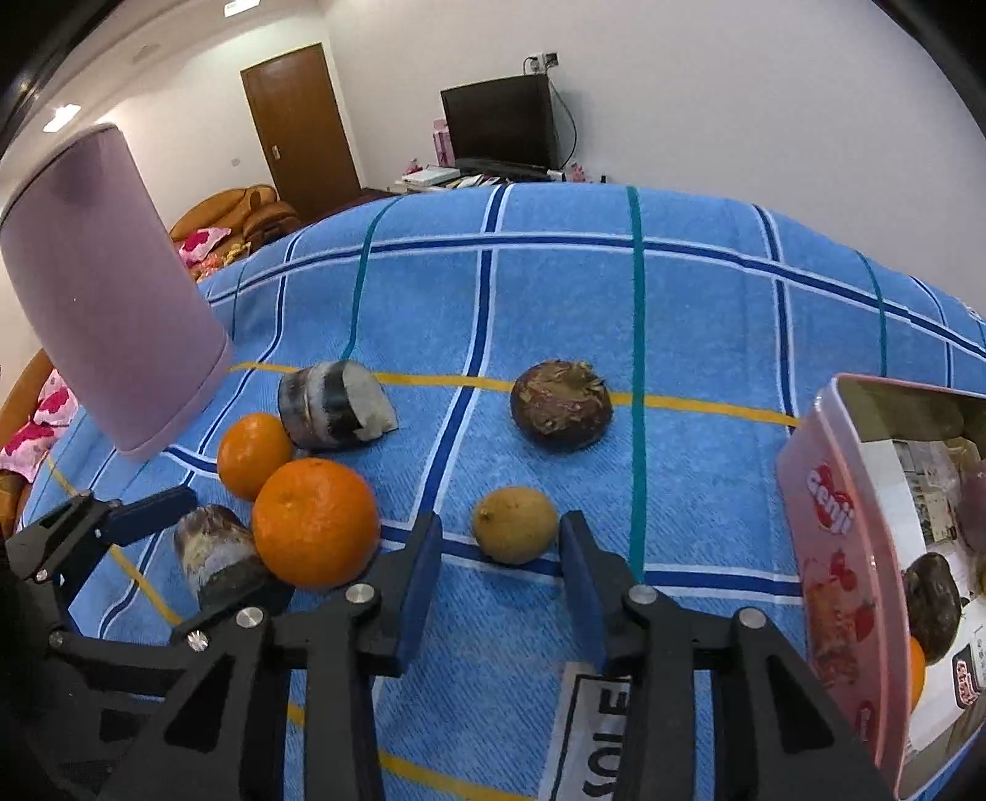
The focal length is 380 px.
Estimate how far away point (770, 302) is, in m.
0.147
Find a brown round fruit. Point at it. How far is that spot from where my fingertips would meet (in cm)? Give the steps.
Where the fingertips would meet: at (500, 529), depth ~ 12.9 cm
Brown round fruit: at (515, 524), depth ~ 11.0 cm
Forward = object depth - fingertip depth = 11.0 - 12.9 = -1.9 cm
Right of the fingertips ~ 0.4 cm
Down from the fingertips ~ -0.7 cm
Straight-line distance = sqrt(forward**2 + right**2 + down**2) = sqrt((-1.9)**2 + 0.4**2 + (-0.7)**2) = 2.1 cm
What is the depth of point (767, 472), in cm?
12.6
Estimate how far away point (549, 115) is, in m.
1.116
